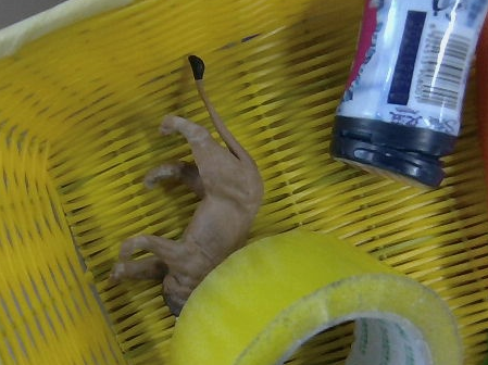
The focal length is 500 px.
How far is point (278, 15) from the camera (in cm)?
22.2
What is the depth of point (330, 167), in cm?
24.1
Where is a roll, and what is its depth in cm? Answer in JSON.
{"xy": [298, 282], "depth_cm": 17.6}
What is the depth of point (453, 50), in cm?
18.8
